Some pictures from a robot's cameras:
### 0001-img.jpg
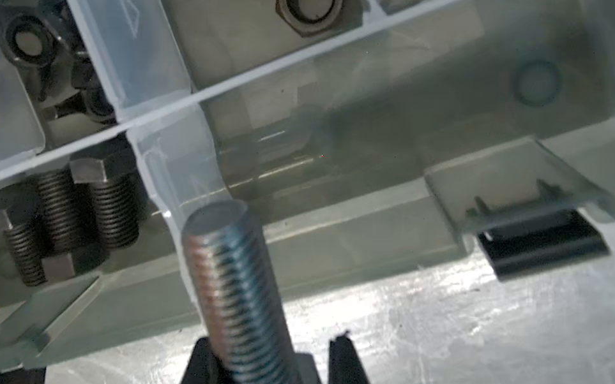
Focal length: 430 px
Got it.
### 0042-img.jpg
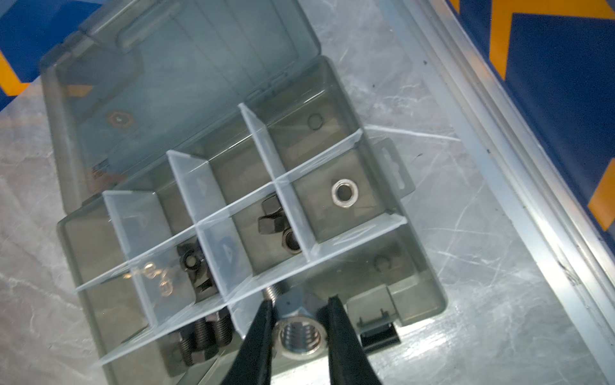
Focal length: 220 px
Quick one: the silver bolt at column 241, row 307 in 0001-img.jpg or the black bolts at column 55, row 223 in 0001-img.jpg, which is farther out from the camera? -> the black bolts
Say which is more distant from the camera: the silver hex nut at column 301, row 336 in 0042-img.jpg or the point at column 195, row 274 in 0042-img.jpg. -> the point at column 195, row 274 in 0042-img.jpg
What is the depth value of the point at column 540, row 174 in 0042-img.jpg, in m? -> 0.219 m
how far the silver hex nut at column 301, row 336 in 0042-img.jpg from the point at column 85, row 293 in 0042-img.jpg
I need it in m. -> 0.246 m
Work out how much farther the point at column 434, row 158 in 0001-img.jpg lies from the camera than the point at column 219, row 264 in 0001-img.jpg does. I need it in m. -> 0.087 m
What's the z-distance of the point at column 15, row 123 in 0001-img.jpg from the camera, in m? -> 0.168 m
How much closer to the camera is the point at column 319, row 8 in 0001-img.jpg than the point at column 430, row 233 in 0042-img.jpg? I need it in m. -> 0.043 m
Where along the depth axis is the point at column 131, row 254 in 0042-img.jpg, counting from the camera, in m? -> 0.191 m
